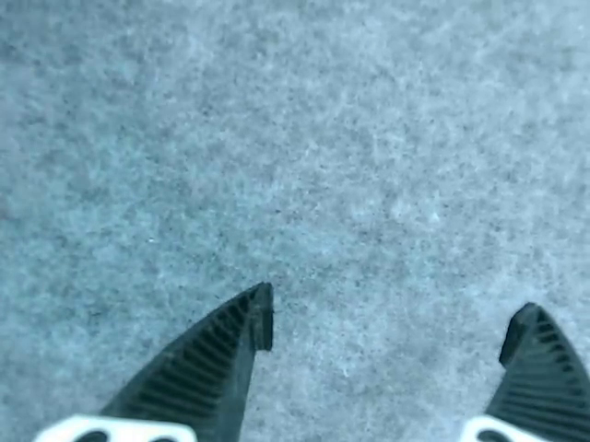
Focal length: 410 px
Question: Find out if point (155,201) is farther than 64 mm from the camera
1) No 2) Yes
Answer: 2)

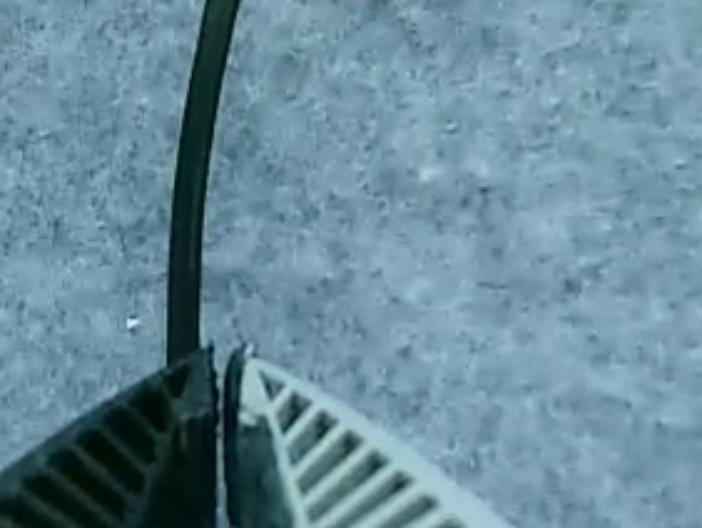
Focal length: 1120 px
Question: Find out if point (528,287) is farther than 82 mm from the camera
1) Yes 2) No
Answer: 1)

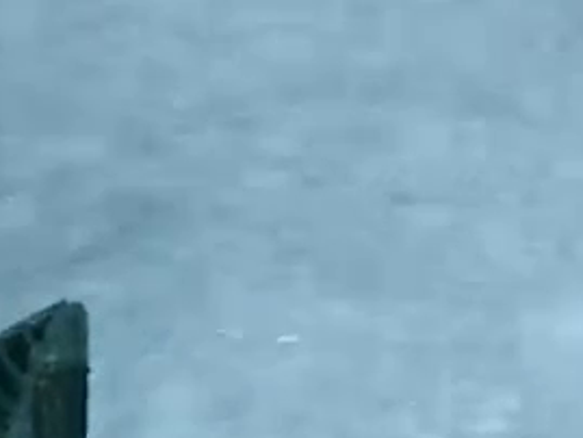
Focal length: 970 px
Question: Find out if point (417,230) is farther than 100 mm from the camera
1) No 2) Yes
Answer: 2)

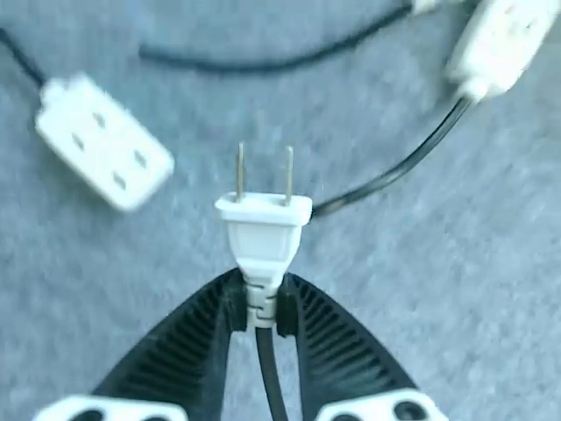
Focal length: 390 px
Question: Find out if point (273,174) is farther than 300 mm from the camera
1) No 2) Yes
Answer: 1)

